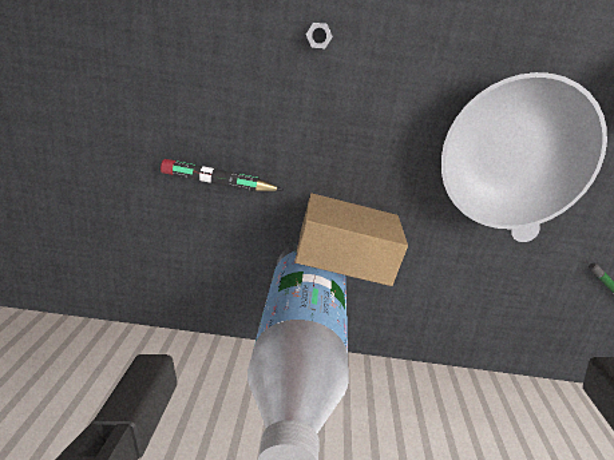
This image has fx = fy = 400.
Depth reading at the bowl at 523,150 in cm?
~29.4 cm
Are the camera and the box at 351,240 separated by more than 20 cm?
yep
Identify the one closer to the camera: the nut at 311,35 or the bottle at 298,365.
the bottle
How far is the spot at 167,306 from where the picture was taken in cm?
~39.1 cm
